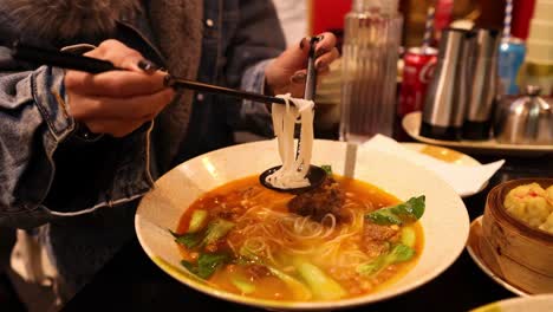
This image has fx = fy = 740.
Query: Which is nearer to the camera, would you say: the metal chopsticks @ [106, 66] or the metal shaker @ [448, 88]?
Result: metal chopsticks
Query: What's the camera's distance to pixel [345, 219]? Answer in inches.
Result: 26.9
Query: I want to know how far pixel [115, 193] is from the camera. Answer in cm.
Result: 65.1
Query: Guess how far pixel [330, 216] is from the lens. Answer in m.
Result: 0.684
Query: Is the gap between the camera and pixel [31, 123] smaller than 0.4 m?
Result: No.
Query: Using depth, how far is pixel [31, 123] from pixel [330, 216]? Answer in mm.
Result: 275
